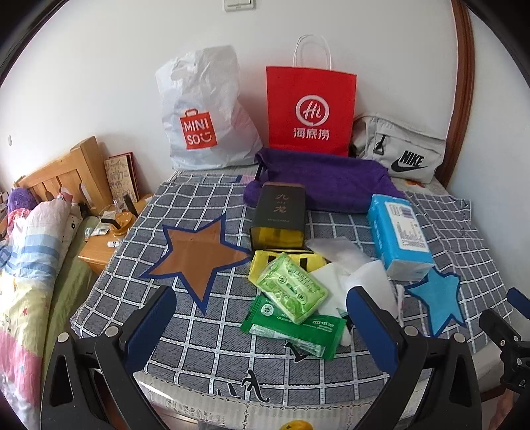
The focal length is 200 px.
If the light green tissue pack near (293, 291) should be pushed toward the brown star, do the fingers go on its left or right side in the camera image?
Right

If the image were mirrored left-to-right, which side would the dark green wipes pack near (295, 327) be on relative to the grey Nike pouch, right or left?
Right

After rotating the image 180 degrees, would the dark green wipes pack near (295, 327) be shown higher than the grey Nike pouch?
Yes

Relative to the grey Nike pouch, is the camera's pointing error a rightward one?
No

